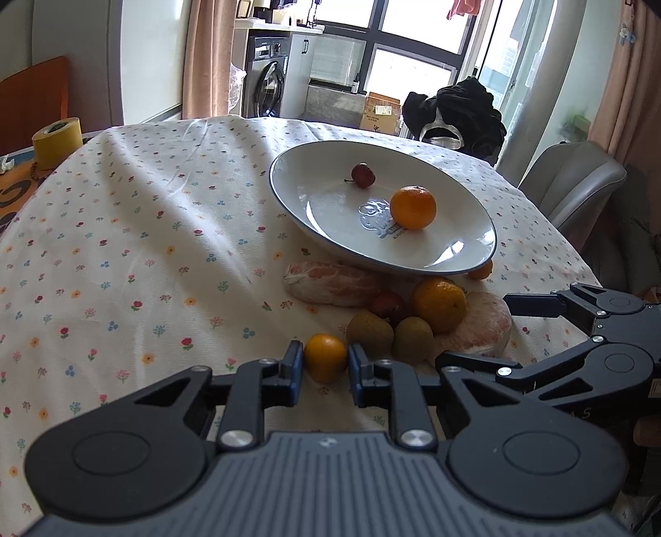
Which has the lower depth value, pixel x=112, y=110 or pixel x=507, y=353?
pixel x=507, y=353

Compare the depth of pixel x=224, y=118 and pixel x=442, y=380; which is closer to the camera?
pixel x=442, y=380

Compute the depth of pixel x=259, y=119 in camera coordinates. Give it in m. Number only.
0.404

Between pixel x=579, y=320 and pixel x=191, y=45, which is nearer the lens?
pixel x=579, y=320

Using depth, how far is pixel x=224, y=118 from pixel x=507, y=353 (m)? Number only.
0.482

